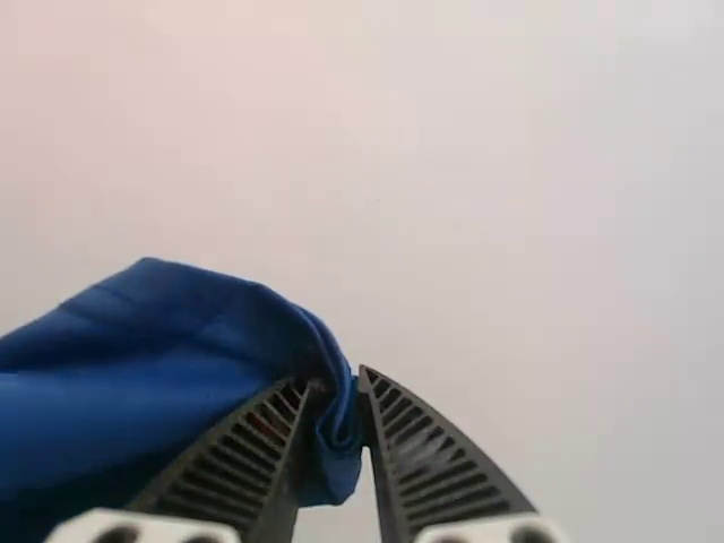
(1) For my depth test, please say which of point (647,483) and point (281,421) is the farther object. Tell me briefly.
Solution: point (647,483)
